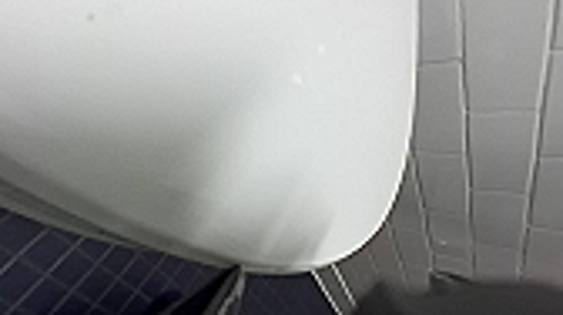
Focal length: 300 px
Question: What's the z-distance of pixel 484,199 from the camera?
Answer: Pixel 484,199 appears at a camera distance of 504 millimeters.

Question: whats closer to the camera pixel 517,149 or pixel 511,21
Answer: Of pixel 511,21 and pixel 517,149, the one nearer the lens is pixel 511,21.

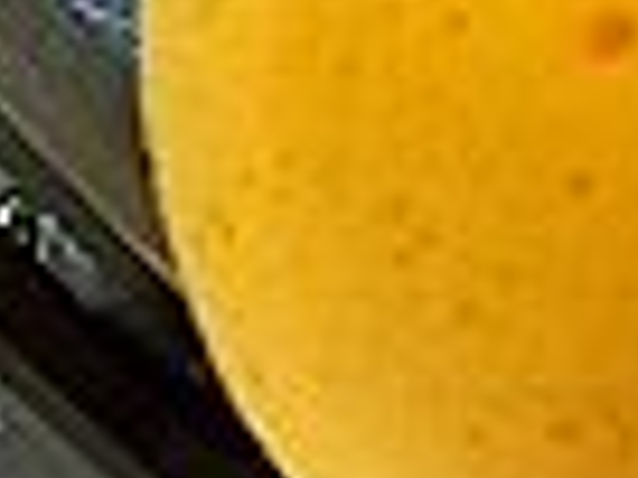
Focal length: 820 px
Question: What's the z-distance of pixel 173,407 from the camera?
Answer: Pixel 173,407 appears at a camera distance of 232 millimeters.

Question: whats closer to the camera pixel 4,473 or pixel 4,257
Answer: Of pixel 4,257 and pixel 4,473, the one nearer the lens is pixel 4,257.

